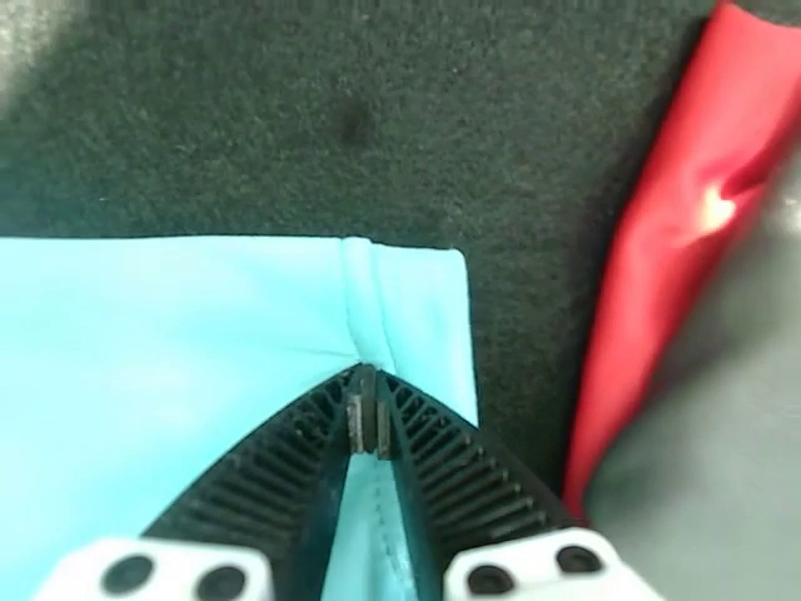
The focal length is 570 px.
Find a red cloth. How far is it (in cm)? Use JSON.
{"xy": [651, 288], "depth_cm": 12.3}
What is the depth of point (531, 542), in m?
0.078
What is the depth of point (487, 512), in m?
0.088
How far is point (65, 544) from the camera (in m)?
0.133
